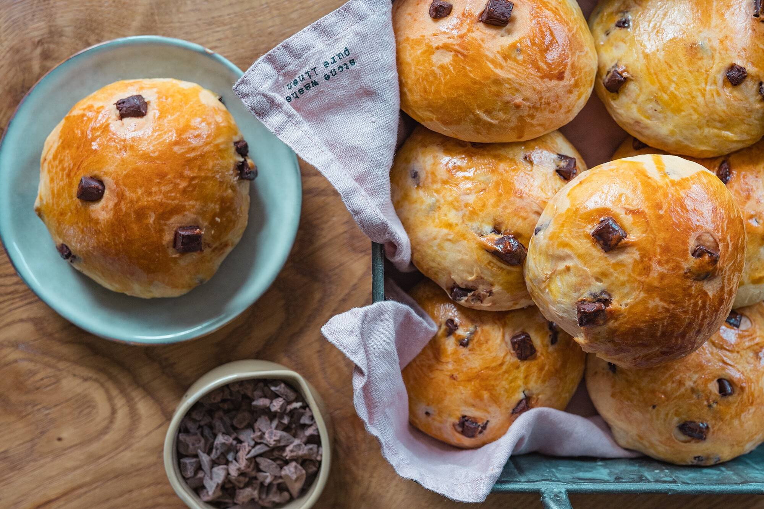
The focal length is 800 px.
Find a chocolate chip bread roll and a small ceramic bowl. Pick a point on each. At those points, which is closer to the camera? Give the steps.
Chocolate chip bread roll: at (638, 259), depth: about 29.6 cm
Small ceramic bowl: at (240, 375), depth: about 36.6 cm
Compare the depths: 29.6 < 36.6
Closer to the camera: chocolate chip bread roll
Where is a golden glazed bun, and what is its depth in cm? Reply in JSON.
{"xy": [146, 186], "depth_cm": 34.4}
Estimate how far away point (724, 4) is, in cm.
32.4
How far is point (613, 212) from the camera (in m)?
0.299
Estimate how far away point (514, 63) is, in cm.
31.5
